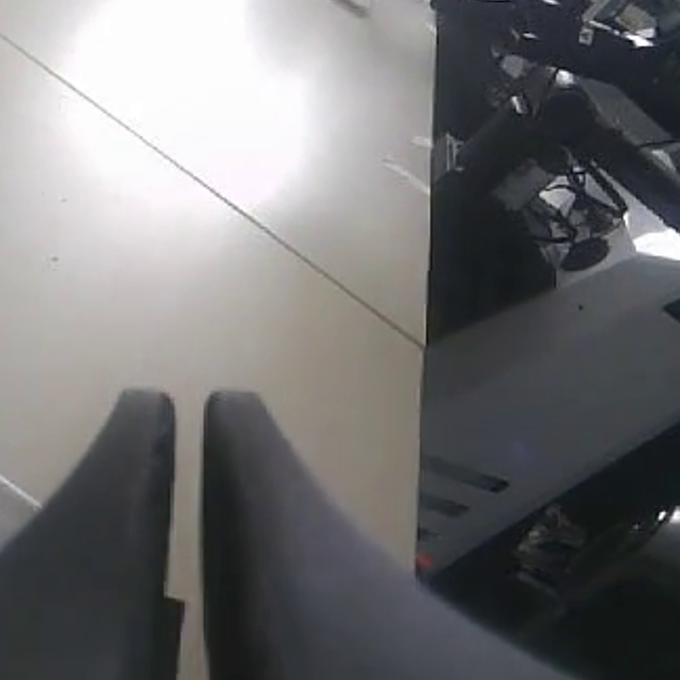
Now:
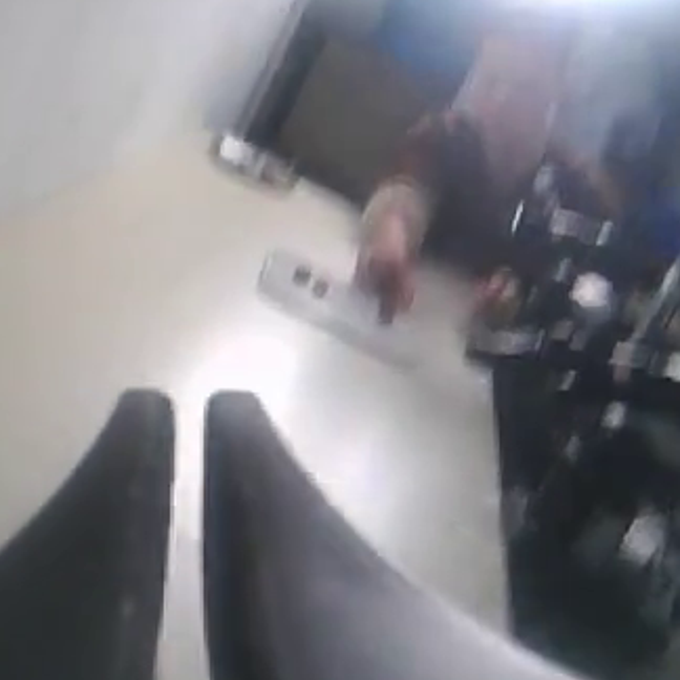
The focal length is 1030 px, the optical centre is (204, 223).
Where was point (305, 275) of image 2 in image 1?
out of view
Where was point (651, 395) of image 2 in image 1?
[604, 60]
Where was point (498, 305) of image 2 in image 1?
out of view
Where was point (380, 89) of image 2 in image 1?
out of view
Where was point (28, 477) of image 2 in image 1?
out of view
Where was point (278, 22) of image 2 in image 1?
out of view
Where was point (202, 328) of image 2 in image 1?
out of view
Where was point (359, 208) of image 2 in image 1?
out of view
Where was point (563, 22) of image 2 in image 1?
out of view
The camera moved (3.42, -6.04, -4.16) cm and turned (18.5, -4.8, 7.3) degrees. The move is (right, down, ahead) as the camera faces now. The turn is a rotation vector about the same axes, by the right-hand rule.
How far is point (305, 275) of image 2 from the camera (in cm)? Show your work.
In image 1: out of view, so can't triangulate
Estimated depth: about 158.4 cm
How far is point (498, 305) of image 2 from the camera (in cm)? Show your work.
In image 1: out of view, so can't triangulate
Estimated depth: about 155.1 cm
